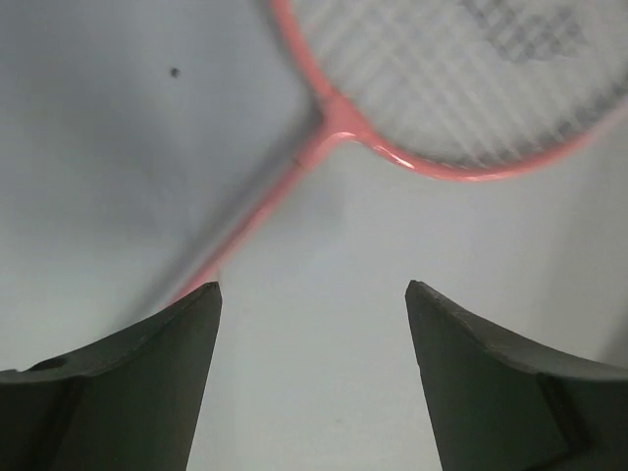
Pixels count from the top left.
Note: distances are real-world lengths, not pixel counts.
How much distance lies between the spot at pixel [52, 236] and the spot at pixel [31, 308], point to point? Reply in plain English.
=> From the spot at pixel [52, 236] to the spot at pixel [31, 308] it is 1.5 inches.
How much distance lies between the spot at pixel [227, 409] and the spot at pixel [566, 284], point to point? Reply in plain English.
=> From the spot at pixel [227, 409] to the spot at pixel [566, 284] it is 8.5 inches.
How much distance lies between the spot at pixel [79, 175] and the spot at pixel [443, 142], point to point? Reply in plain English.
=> From the spot at pixel [79, 175] to the spot at pixel [443, 142] it is 6.2 inches.
